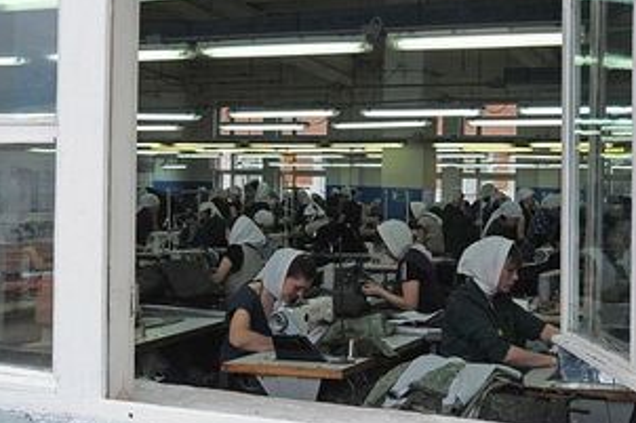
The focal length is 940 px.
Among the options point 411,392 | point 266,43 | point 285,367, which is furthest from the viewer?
point 266,43

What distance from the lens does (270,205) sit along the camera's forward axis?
1797 cm

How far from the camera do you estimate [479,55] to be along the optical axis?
16200mm

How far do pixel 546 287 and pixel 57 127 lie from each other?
5879 mm

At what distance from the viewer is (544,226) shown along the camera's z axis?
12.7 meters

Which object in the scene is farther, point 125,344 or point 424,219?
point 424,219

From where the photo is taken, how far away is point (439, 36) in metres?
10.0

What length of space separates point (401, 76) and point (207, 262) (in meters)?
6.60

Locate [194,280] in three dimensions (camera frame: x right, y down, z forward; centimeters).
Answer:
(-106, 61, 836)

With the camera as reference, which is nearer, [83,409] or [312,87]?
[83,409]

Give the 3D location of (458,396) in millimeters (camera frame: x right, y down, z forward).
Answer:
(550, 725, 3644)

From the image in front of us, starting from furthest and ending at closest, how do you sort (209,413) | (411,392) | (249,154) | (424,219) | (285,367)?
(249,154)
(424,219)
(285,367)
(411,392)
(209,413)

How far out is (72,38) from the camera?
2149mm

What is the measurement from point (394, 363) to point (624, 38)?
10.8 feet

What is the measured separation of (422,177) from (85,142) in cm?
2105

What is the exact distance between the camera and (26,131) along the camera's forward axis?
2305mm

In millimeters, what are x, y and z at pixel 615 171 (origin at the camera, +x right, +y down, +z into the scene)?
(911, -122, 2801)

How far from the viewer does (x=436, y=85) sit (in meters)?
16.1

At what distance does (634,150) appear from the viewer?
2492 millimetres

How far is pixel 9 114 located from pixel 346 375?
2.87 meters

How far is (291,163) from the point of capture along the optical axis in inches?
1027

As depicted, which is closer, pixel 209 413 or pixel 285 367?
pixel 209 413

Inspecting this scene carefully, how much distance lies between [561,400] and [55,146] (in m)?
2.41
